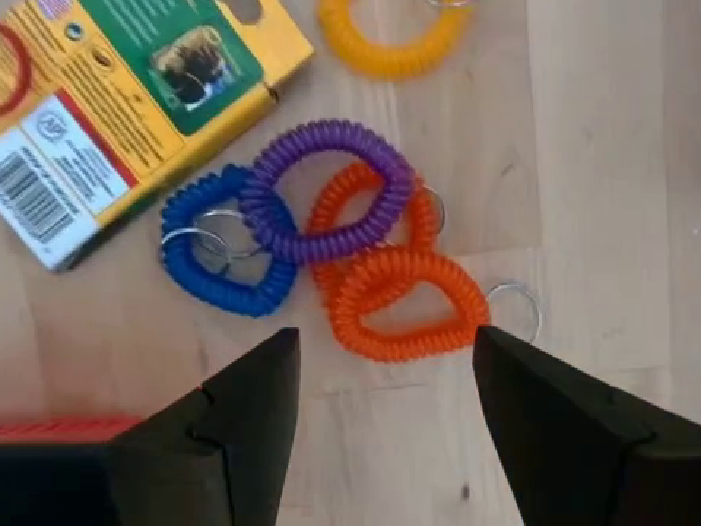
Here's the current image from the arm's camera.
Question: camera to pixel x=679, y=408 distance pls
Answer: About 17.6 centimetres.

Question: Please give distance of pixel x=418, y=278 from pixel x=54, y=383.
Answer: About 13.6 centimetres.

Question: From where this photo was taken, how far away is pixel x=617, y=401?
Answer: About 7.0 centimetres.

Question: Is pixel x=335, y=252 nearer than 40 centimetres to the camera or not?
Answer: Yes.

Question: Is pixel x=570, y=221 more distant from the camera than 9 centimetres?
Answer: Yes.

Question: I need the actual distance from pixel x=617, y=401 to pixel x=570, y=221, not the on-screen one.
Answer: About 11.2 centimetres.

Question: What is the depth value of pixel x=54, y=383?
Answer: About 16.8 centimetres.

